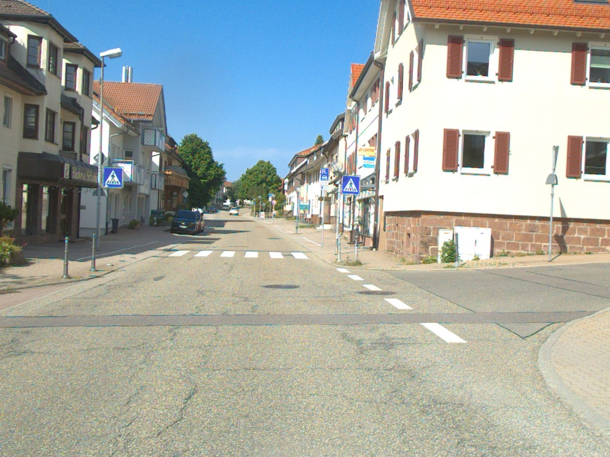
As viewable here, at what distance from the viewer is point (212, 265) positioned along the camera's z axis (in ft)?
71.1

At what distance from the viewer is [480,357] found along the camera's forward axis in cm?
760

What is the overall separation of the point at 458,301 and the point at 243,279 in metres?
6.27

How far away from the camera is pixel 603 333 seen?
29.6 feet

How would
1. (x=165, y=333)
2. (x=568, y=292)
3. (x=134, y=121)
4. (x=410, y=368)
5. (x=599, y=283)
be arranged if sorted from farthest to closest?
(x=134, y=121) > (x=599, y=283) > (x=568, y=292) > (x=165, y=333) > (x=410, y=368)

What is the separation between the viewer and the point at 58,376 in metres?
6.55

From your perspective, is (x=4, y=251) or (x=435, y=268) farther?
(x=435, y=268)

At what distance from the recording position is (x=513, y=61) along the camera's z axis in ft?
73.4

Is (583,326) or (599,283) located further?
(599,283)

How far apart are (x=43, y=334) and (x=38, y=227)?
23.9 metres

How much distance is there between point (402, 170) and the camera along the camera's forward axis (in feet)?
84.8

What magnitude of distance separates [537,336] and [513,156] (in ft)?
46.6

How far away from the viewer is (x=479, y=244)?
73.0ft

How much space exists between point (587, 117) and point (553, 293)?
10958 mm

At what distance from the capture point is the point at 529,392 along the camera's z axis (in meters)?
6.19

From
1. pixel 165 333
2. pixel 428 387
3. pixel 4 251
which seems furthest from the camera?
pixel 4 251

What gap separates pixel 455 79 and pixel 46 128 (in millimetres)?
17220

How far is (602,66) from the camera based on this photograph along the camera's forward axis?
22.8 metres

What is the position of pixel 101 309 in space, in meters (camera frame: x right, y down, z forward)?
(-3.33, 1.26, 11.49)

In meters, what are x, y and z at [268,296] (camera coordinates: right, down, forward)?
(-0.70, 1.24, 13.51)

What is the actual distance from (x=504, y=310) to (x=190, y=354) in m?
5.70

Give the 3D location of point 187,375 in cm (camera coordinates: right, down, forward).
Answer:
(-111, 133, 667)

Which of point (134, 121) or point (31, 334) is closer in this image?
point (31, 334)
